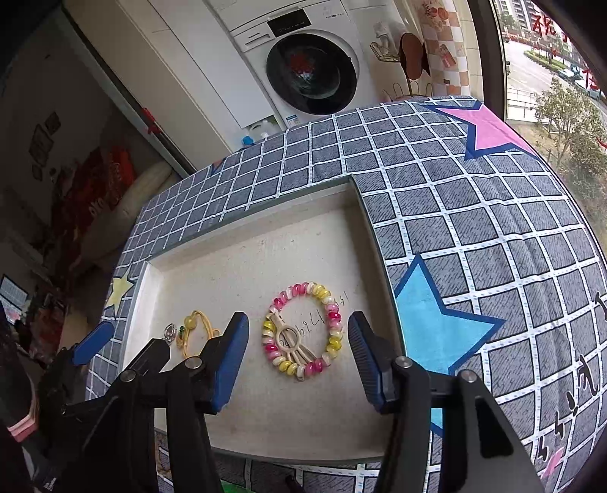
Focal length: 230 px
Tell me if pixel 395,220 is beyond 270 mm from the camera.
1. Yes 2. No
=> 2.
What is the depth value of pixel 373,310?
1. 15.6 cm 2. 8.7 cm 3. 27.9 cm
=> 1.
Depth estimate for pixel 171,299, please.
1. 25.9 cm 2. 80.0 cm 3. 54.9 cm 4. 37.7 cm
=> 1.
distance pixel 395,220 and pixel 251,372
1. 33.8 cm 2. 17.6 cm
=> 2.
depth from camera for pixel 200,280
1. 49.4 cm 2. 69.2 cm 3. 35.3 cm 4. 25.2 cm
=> 4.
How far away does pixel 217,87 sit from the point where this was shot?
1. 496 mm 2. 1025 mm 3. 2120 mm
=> 2.
